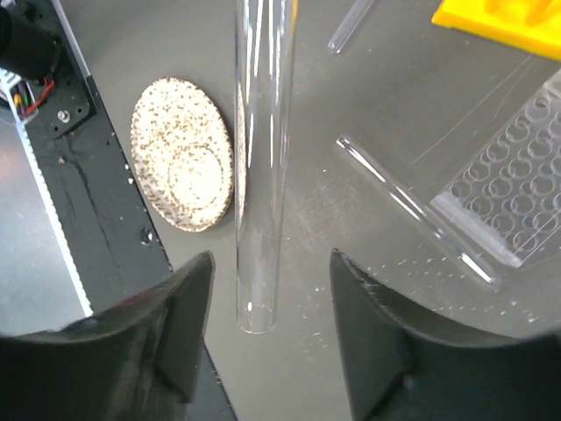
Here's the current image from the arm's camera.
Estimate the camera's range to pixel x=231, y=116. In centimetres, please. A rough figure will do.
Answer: About 35 cm.
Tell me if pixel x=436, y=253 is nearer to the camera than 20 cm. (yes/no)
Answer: No.
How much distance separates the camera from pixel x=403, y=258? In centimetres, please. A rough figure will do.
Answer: About 30 cm.
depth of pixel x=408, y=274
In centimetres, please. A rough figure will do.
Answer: About 30 cm.
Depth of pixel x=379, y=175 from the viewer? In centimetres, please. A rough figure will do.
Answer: About 31 cm.
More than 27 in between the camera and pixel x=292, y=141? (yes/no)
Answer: No.
